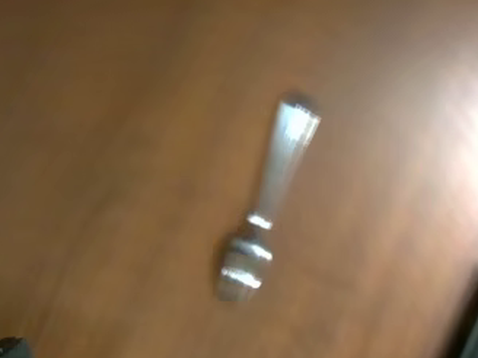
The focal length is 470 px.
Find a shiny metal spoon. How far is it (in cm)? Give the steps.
Pixel: (248, 258)
Opposite edges: (232, 301), (305, 98)
Span in pixels = √((305 − 232)² + (301 − 98)²) = 216 px
Physical span ≈ 18.2 cm
Distance from the camera = focal length × physical span ÷ span in pixels = 470 × 18.2 ÷ 216 = 39.6 cm
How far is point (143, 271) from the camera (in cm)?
40.0
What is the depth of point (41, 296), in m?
0.399
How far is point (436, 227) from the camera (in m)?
0.404
